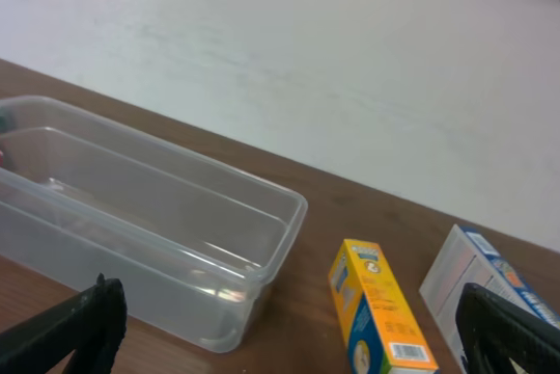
1. If the arm reached for the image centre instead of the yellow box @ (x=384, y=339), which way would it be off from the yellow box @ (x=384, y=339), right or left?
left
2. Suppose a robot must pull the yellow box @ (x=384, y=339), not push it, so it ends up further off-centre in the image. Which side of the yellow box @ (x=384, y=339) should the gripper hold, right or left?
right
